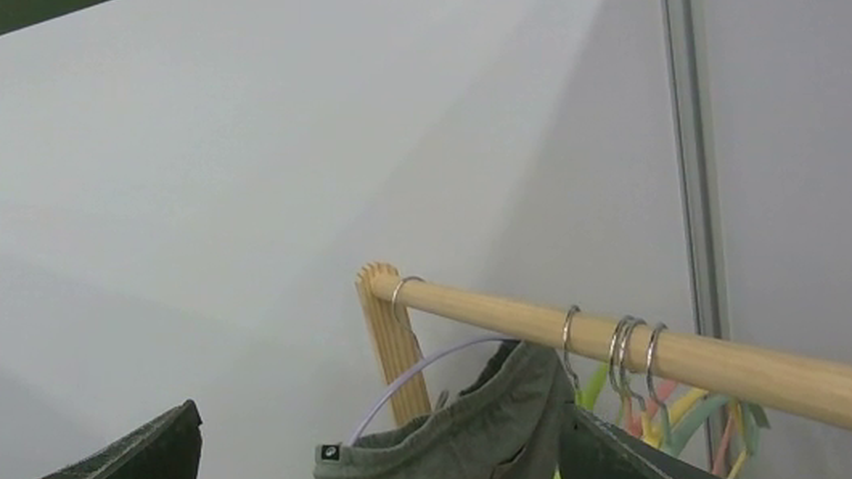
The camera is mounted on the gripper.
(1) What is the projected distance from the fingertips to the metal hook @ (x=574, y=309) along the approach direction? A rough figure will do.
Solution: 20 centimetres
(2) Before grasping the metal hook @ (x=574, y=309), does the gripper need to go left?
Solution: Nope
